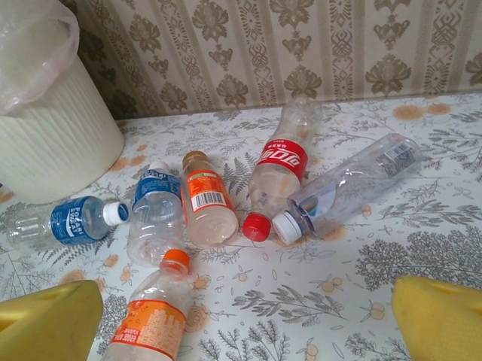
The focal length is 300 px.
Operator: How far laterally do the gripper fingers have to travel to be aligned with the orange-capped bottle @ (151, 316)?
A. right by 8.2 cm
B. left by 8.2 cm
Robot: B
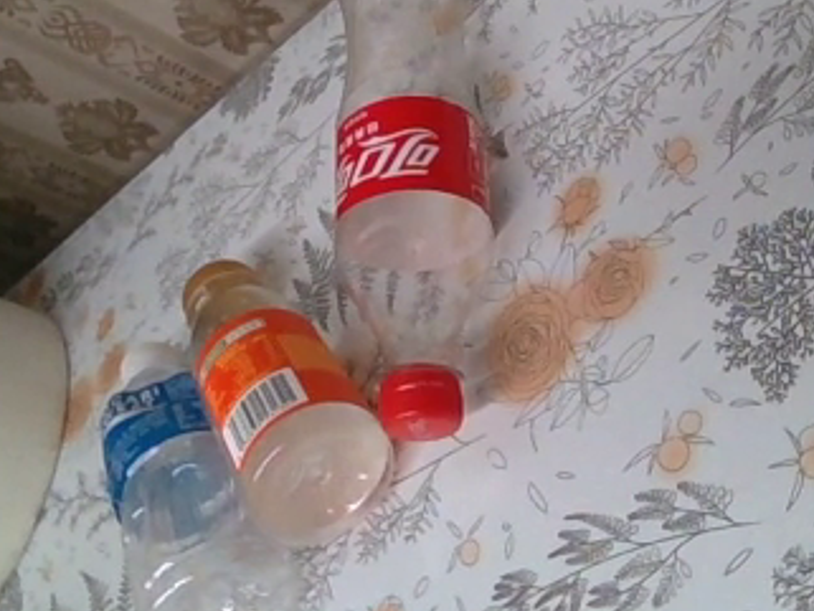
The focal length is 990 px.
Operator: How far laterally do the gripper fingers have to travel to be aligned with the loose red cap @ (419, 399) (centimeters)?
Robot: Left by 1.2 cm.
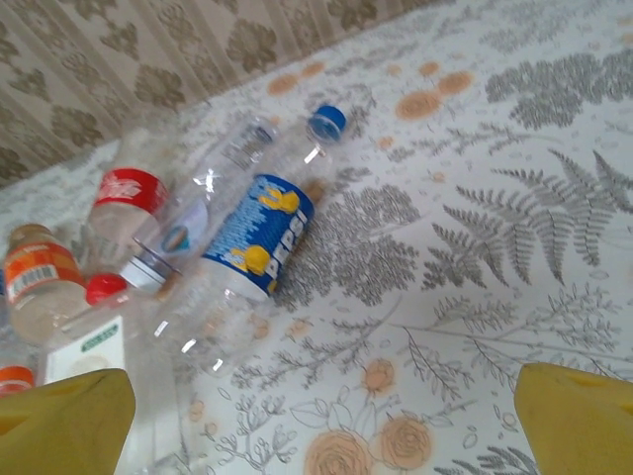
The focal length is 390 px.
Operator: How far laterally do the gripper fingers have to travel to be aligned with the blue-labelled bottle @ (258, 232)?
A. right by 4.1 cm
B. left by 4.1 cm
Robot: B
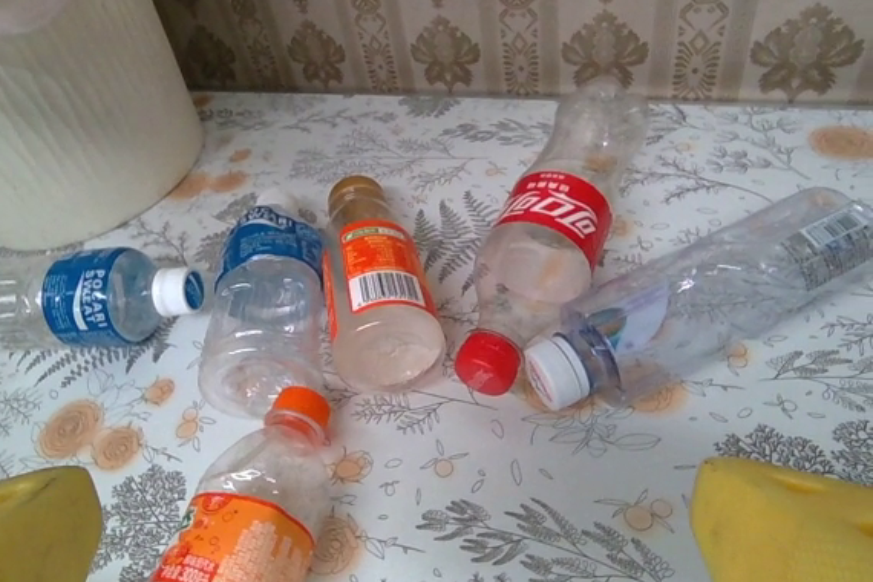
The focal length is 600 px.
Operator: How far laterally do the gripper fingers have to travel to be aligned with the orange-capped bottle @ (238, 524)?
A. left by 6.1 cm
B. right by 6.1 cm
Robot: A
